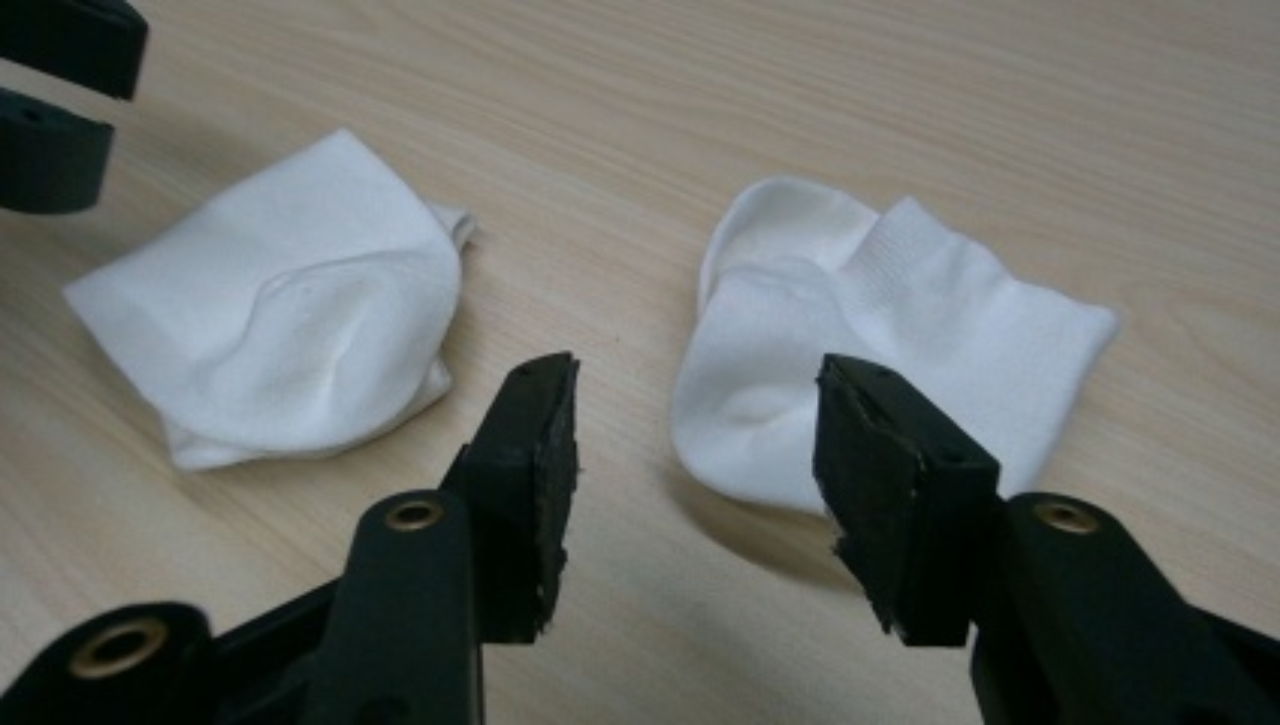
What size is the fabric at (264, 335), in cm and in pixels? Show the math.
True span ≈ 8.9 cm
Opposite edges: (153, 404), (467, 212)
Span in the image = √((467 - 153)² + (404 - 212)²) = 368 px
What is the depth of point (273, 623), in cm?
6.0
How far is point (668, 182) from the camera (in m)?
0.210
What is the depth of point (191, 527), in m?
0.143
